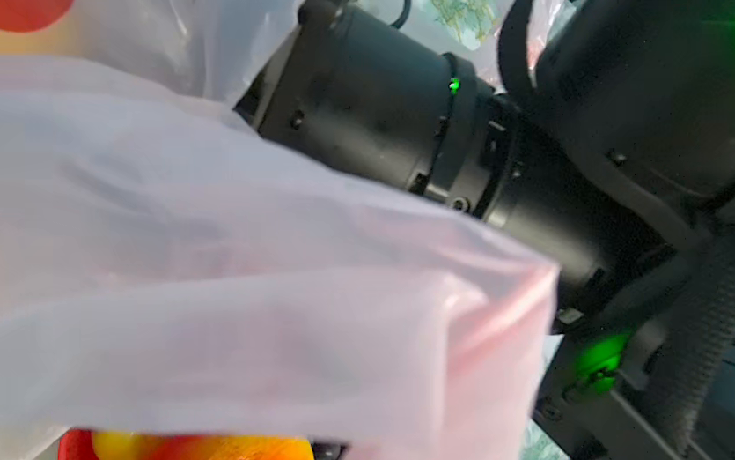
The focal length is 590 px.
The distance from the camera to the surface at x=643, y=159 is 5.3 inches.
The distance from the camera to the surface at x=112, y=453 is 9.0 inches.
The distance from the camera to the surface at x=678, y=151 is 5.1 inches.
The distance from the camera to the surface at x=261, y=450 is 9.1 inches.
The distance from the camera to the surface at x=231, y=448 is 8.9 inches.
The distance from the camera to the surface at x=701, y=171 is 5.2 inches.
